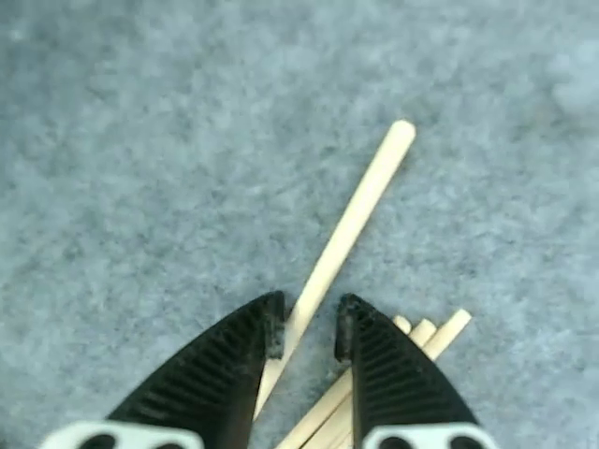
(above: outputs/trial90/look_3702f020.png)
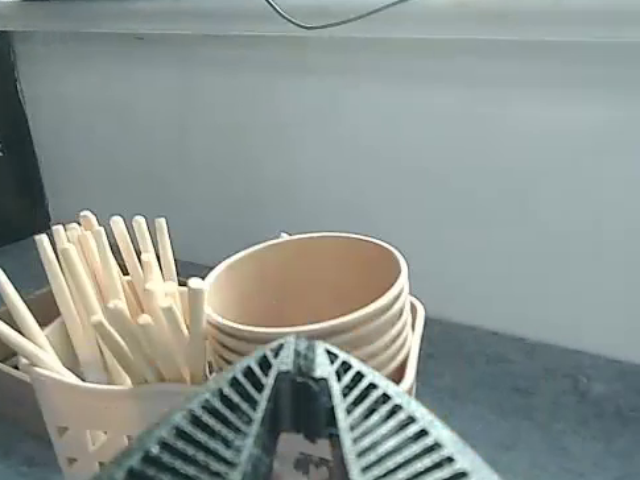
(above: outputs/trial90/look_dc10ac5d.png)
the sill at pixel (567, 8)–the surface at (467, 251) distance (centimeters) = 20.0
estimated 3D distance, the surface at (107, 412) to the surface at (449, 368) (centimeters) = 30.2
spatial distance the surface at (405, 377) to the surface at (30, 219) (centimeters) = 67.7
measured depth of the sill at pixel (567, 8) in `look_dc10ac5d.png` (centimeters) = 35.4
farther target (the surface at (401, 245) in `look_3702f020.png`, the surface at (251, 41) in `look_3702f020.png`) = surface at (401, 245) in `look_3702f020.png`
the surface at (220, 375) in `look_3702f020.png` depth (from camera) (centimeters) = 9.1
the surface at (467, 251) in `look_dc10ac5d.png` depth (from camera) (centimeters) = 48.5
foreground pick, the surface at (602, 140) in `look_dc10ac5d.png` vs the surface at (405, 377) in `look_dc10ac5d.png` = surface at (405, 377) in `look_dc10ac5d.png`
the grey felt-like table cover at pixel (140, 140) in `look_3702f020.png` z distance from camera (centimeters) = 9.8
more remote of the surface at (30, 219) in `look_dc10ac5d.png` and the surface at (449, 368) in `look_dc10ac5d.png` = surface at (30, 219) in `look_dc10ac5d.png`
